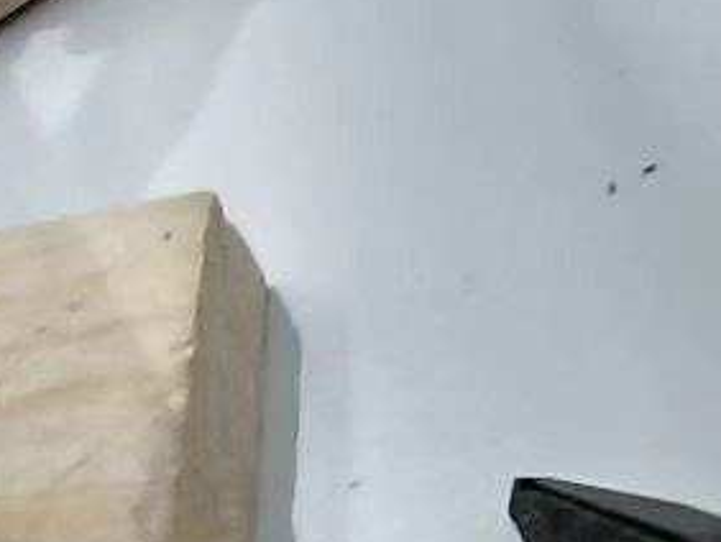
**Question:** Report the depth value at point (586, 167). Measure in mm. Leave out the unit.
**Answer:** 147

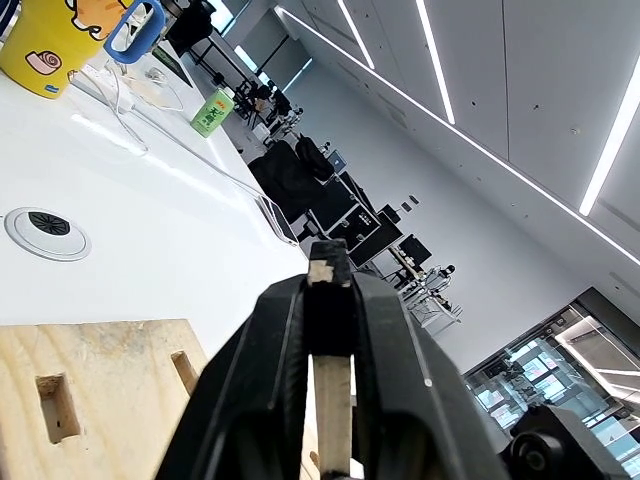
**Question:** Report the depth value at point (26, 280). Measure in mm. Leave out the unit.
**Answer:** 210

